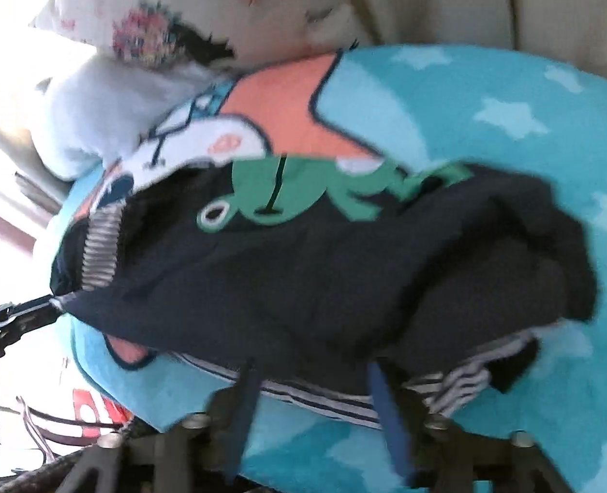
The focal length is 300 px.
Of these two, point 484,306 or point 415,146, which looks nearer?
point 484,306

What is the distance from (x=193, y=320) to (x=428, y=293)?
0.419ft

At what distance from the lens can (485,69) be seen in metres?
0.208

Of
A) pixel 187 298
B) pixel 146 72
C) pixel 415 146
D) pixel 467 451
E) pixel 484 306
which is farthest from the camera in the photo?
pixel 146 72

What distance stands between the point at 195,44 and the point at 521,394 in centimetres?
41.8

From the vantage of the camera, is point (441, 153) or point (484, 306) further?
point (441, 153)

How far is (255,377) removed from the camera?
10.0 cm

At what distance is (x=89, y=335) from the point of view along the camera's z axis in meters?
0.271

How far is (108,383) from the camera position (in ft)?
0.751

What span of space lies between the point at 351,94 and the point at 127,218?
229 millimetres

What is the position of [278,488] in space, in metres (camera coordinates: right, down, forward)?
(-0.017, 0.143, 0.134)

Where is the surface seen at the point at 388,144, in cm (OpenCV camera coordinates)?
(6.4, -7.9, 21.2)

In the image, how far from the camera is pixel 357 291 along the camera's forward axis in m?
0.127

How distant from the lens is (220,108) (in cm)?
33.0

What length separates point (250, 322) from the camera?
0.486 ft

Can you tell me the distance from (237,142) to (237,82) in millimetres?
133

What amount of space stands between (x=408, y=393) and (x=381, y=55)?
31.4 centimetres

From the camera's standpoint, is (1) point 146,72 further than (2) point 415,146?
Yes

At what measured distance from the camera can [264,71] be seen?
330 millimetres

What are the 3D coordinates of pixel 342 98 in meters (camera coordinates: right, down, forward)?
(0.035, -0.139, 0.252)

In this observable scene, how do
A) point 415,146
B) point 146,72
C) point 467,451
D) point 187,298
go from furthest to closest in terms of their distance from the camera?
1. point 146,72
2. point 415,146
3. point 187,298
4. point 467,451

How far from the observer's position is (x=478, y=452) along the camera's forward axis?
0.178 feet

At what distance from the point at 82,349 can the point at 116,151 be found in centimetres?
31.7
